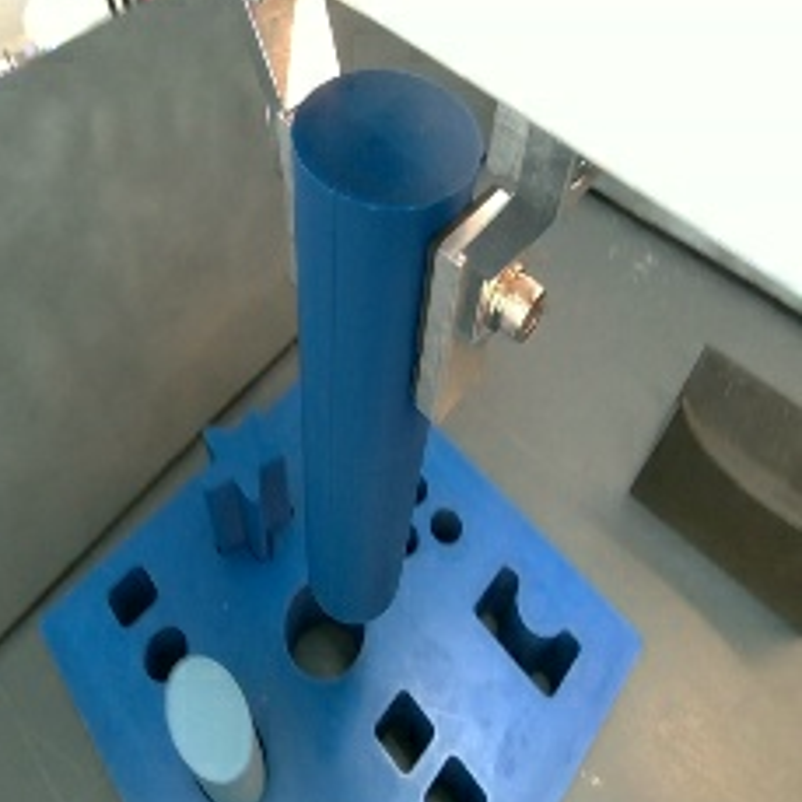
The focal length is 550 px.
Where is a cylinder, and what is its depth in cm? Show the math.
Position in the image: (208, 719)
Endpoints: (177, 746), (251, 723)
Span in pixels = sqrt((251 - 177)^2 + (746 - 723)^2) = 77 px
True span: about 3.0 cm
Distance = focal length * true span / span in pixels = 550 * 3.0 / 77 = 21.4 cm
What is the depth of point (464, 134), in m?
0.125
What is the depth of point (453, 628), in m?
0.292
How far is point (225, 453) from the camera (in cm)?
27.9
